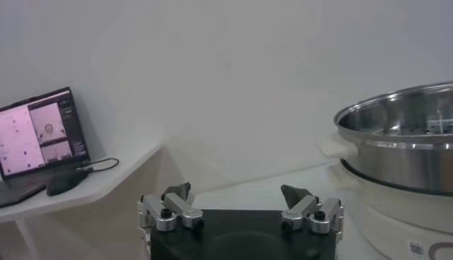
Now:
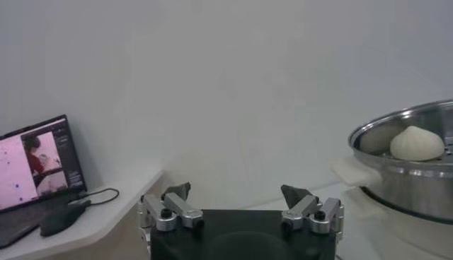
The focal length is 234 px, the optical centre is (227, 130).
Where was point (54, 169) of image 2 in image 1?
[60, 139]
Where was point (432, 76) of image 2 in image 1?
[428, 62]
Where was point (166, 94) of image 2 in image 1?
[167, 70]
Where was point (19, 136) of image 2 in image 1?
[26, 106]
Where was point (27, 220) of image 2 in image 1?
[35, 182]
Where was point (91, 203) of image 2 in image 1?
[93, 170]
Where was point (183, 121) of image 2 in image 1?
[182, 97]
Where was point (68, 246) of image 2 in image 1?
[71, 203]
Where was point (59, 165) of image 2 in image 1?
[64, 135]
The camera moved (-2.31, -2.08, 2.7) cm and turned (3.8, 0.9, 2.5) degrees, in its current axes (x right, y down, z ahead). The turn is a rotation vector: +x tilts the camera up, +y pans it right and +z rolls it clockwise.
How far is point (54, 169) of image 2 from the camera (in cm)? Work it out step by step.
Same point in image 1: (60, 139)
Lens distortion: small
With the camera's turn undone = (60, 139) rotated by (-3.8, -0.9, -2.5) degrees = (54, 162)
Disparity in y = 162 - 169 = -7 px, too small to triangulate
Depth by eye ≈ 73.5 cm
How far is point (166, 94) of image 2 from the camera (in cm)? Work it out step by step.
Same point in image 1: (167, 70)
Lens distortion: small
With the camera's turn undone = (167, 70) rotated by (-3.8, -0.9, -2.5) degrees = (162, 89)
Disparity in y = 89 - 94 = -5 px, too small to triangulate
Depth by eye ≈ 70.7 cm
